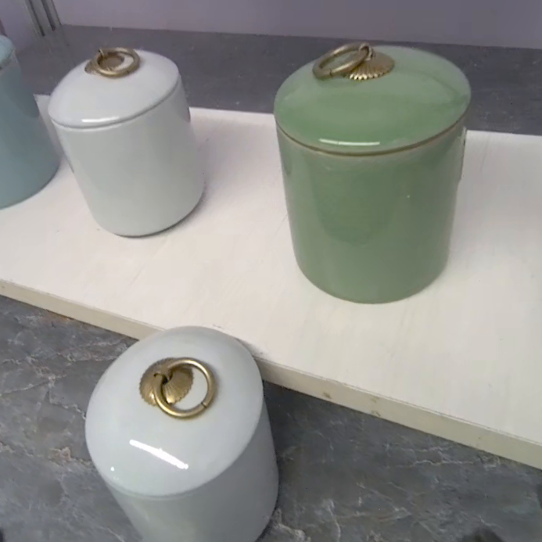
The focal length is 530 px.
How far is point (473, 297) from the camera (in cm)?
24.6
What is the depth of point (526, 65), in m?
0.518
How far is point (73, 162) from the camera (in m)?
0.295
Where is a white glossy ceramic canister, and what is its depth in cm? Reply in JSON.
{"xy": [177, 417], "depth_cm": 19.9}
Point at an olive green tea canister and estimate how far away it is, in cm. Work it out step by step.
Location: (370, 110)
Endpoints: (282, 163), (458, 183)
Apparent size = sqrt((458 - 282)^2 + (183 - 163)^2) = 177 px
Actual size: about 7.4 cm
Distance = focal length * actual size / apparent size = 530 * 7.4 / 177 = 22.2 cm
